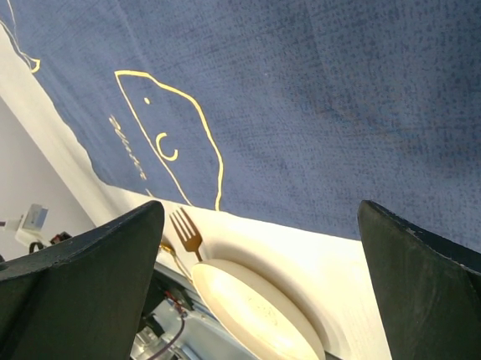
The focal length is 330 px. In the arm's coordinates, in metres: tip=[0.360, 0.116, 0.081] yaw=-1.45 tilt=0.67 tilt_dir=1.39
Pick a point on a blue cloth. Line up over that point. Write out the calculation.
Blue cloth: pixel (347, 81)
Spot straight below the gripper: (327, 141)
Gap right in the picture ≈ 0.007 m
Gap up in the picture ≈ 0.039 m
Picture right, in the arm's axes = (cos(yaw), sin(yaw)) = (cos(-1.45), sin(-1.45)) = (0.121, -0.993)
Picture up, in the arm's axes = (-sin(yaw), cos(yaw)) = (0.993, 0.121)
Move = gap right × picture right + gap up × picture up = 0.007 × (0.121, -0.993) + 0.039 × (0.993, 0.121) = (0.040, -0.002) m
New position = tip + move = (0.360, 0.116) + (0.040, -0.002) = (0.400, 0.114) m
Distance to move = √(0.040² + (-0.002)²) = 0.040 m
Lined up already (within 0.02 m)? 0.040 ≥ 0.02, so no
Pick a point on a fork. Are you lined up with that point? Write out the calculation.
Fork: pixel (188, 234)
Spot straight below the gripper: (327, 141)
Gap right in the picture ≈ -0.164 m
Gap up in the picture ≈ -0.218 m
Picture right, in the arm's axes = (cos(yaw), sin(yaw)) = (cos(-1.45), sin(-1.45)) = (0.121, -0.993)
Picture up, in the arm's axes = (-sin(yaw), cos(yaw)) = (0.993, 0.121)
Move = gap right × picture right + gap up × picture up = -0.164 × (0.121, -0.993) + (-0.218) × (0.993, 0.121) = (-0.236, 0.136) m
New position = tip + move = (0.360, 0.116) + (-0.236, 0.136) = (0.124, 0.252) m
Distance to move = √((-0.236)² + 0.136²) = 0.272 m
Lined up (within 0.02 m)? 0.272 ≥ 0.02, so no
